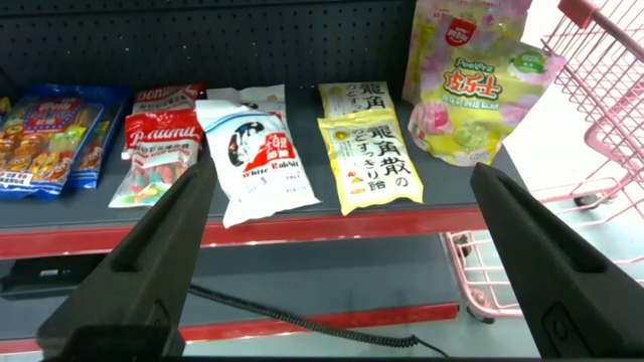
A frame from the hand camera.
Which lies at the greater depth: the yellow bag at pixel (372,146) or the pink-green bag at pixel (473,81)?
The yellow bag.
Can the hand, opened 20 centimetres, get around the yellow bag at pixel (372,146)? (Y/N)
Y.
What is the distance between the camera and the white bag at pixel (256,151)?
About 46.7 centimetres.
